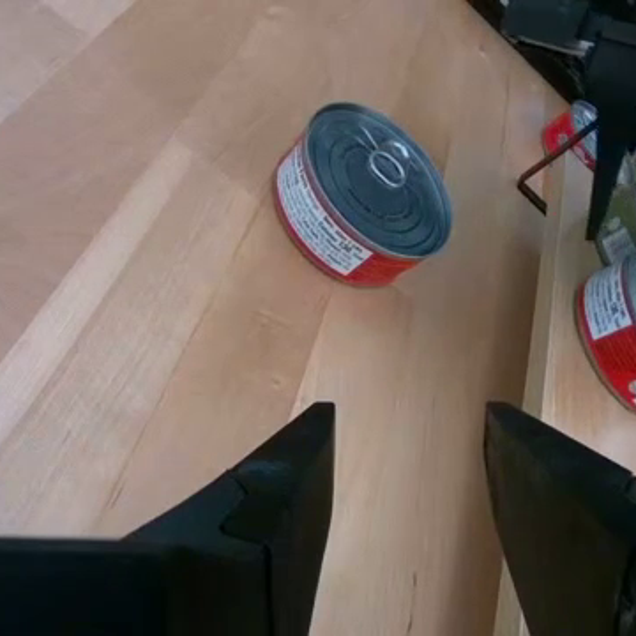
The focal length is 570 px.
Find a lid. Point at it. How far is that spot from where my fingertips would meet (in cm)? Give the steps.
Where the fingertips would meet: at (416, 424), depth ≈ 11.0 cm
Lid: at (377, 174), depth ≈ 27.1 cm
Forward = object depth - fingertip depth = 27.1 - 11.0 = 16.1 cm
Right of the fingertips ≈ -0.4 cm
Down from the fingertips ≈ -9.0 cm
Total distance = √(forward² + right² + down²) = √(16.1² + (-0.4)² + (-9.0)²) = 18.4 cm
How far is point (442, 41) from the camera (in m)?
0.450
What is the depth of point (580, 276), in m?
0.324
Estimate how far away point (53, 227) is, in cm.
20.0
